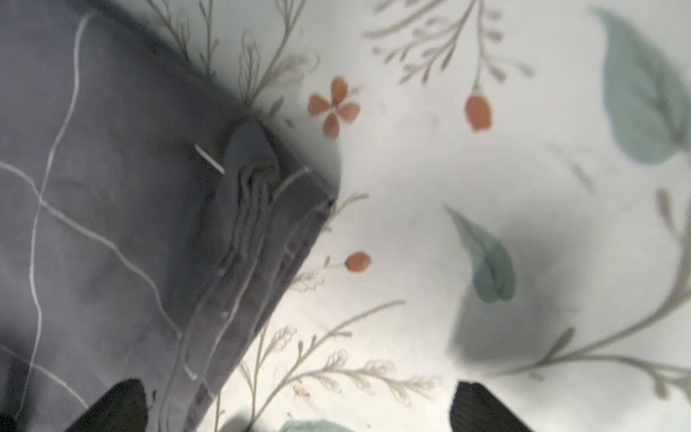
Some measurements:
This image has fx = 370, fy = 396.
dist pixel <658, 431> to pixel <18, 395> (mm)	219
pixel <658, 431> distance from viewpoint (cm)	10
